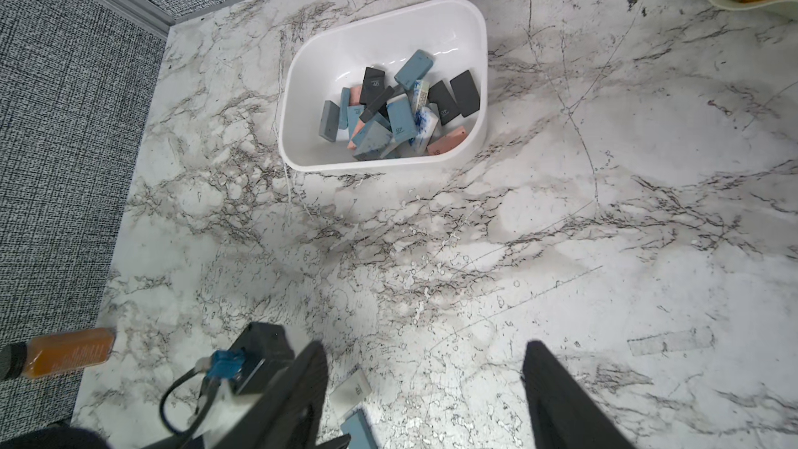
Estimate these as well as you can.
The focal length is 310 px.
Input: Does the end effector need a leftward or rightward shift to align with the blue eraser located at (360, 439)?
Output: left
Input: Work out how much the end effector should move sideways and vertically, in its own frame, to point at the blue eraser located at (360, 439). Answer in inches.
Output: left by 2.7 in, then down by 10.3 in
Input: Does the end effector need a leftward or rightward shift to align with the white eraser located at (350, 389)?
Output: left
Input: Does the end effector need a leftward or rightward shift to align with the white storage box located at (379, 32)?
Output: left
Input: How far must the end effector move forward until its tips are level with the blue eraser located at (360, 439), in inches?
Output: 4.3 in
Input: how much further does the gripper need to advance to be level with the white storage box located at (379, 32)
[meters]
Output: 0.337 m
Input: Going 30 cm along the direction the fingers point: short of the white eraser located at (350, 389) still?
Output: nope
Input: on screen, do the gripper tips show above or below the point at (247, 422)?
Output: above
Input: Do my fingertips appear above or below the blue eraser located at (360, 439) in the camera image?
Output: above
